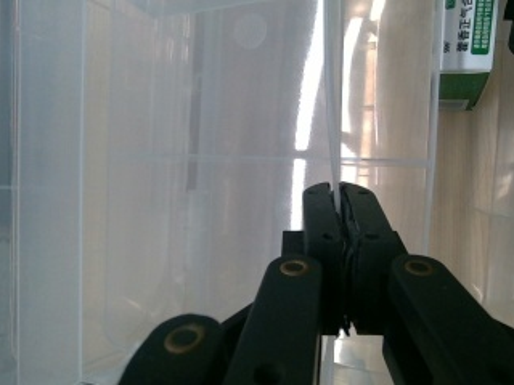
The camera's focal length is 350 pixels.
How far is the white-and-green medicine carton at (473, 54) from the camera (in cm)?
16.4
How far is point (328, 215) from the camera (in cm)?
9.7
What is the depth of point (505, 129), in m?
0.25
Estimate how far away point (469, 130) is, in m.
0.26
